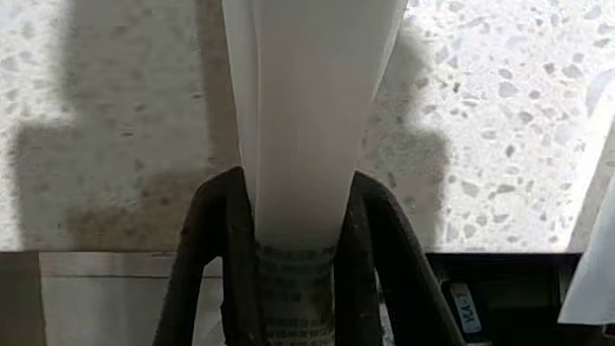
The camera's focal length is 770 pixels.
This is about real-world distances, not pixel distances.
The distance from the point at (606, 161) to the point at (54, 140) is 152 mm.
A string stretched from the point at (166, 75) to the point at (458, 154) would measure 82 mm.
From the viewpoint of this photo, the point at (181, 139) is 209 mm away.
The estimated depth of the point at (109, 59) from the camera is 202 mm.
